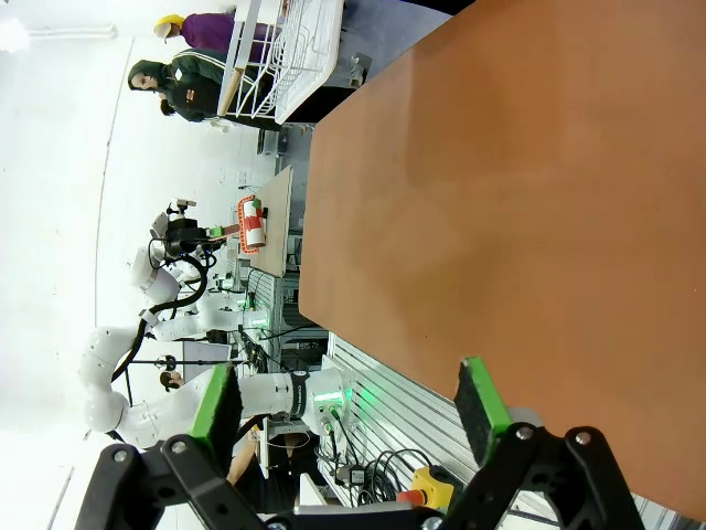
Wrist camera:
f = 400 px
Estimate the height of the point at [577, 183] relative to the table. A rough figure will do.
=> It's 0 centimetres up.
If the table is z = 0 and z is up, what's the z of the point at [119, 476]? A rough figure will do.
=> It's 37 centimetres up.
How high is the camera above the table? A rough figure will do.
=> The camera is at 35 centimetres.
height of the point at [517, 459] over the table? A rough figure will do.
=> It's 26 centimetres up.
